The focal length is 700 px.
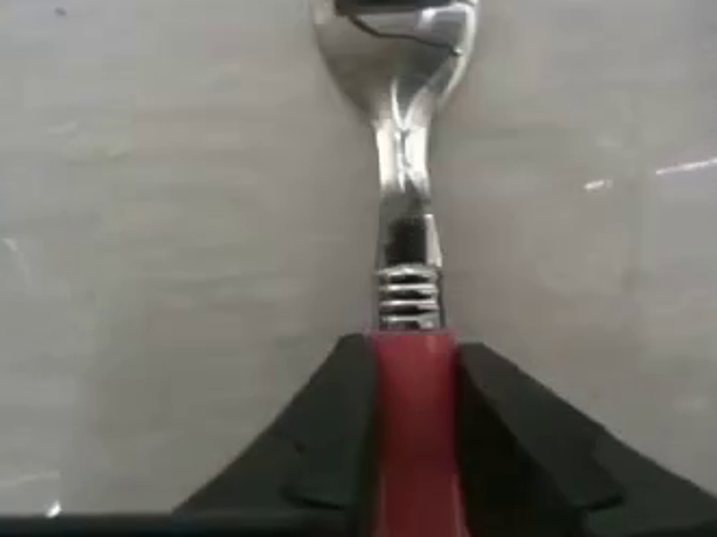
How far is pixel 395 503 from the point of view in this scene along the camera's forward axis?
0.318 ft

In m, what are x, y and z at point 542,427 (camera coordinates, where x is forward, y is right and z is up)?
(0.075, 0.020, -0.017)

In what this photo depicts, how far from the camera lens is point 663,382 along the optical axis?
13.1 cm

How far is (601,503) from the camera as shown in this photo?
0.198 feet

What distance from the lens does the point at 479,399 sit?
8.5cm

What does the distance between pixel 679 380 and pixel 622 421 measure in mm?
13

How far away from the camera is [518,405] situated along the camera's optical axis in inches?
3.19

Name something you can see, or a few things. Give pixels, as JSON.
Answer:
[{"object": "fork", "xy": [399, 133]}]

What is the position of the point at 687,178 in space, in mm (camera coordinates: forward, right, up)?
(135, 63, 17)

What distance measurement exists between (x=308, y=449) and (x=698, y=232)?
3.85 inches

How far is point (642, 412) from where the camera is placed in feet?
0.429

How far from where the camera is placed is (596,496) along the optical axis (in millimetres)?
61

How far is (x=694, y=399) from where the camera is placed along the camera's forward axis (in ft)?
0.429
